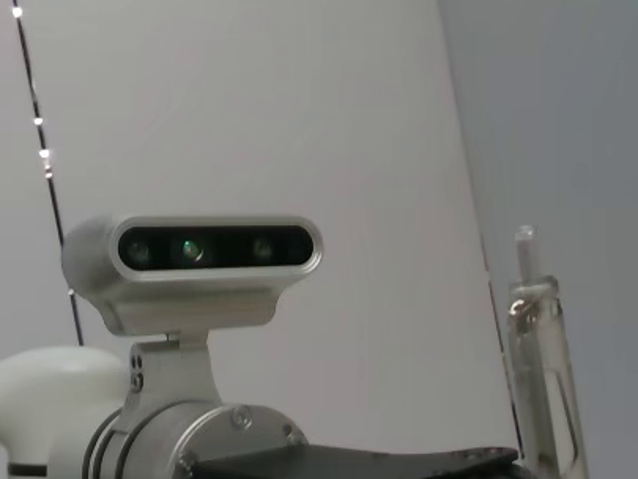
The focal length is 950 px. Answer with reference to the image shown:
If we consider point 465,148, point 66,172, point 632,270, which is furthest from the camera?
point 465,148

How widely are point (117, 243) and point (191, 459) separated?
2.96 inches

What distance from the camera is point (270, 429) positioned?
0.942ft

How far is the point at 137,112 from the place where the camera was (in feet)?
2.773

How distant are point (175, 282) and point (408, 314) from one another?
611 mm

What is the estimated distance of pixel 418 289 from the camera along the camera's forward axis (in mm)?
915

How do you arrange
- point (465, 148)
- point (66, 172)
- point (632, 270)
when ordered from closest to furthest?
1. point (632, 270)
2. point (66, 172)
3. point (465, 148)

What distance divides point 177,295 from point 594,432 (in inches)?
22.85

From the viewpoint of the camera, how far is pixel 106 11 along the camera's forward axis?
845mm

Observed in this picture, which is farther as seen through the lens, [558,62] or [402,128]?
[402,128]

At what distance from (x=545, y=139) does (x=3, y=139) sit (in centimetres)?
45.3

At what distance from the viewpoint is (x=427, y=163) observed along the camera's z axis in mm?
928

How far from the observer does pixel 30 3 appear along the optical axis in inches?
32.51

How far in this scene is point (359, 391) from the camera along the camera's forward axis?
890 millimetres

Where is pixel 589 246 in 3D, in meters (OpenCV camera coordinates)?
(0.220, 0.006, 0.772)

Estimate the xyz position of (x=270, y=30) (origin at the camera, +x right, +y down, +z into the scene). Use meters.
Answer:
(-0.044, -0.191, 0.888)

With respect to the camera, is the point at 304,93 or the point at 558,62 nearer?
the point at 558,62

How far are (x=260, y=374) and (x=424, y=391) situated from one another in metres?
0.164

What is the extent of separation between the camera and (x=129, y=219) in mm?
309

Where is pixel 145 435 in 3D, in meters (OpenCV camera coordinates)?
(-0.056, 0.064, 0.310)

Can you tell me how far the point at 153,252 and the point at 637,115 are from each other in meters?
0.483

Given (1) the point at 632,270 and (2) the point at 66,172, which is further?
(2) the point at 66,172

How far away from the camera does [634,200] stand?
71.2cm
